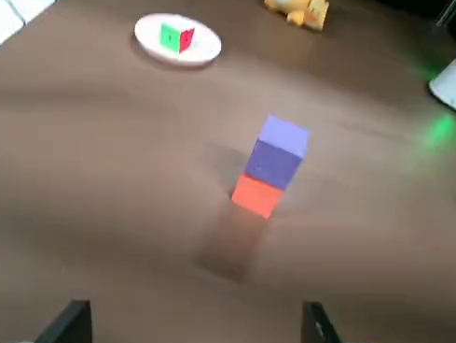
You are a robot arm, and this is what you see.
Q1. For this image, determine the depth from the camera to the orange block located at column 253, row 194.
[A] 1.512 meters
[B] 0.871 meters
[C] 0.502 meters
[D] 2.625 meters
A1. [C]

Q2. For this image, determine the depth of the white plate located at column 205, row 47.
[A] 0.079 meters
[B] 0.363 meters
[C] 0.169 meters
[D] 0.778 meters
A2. [D]

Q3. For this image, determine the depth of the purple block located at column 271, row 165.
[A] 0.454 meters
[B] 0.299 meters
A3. [A]

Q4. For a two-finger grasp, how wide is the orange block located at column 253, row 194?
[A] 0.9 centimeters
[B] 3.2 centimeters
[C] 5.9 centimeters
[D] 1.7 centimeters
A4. [C]

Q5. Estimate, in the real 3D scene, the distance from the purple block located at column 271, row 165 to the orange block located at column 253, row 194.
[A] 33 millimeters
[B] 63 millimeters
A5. [B]

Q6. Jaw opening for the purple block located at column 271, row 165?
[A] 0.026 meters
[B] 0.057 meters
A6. [B]

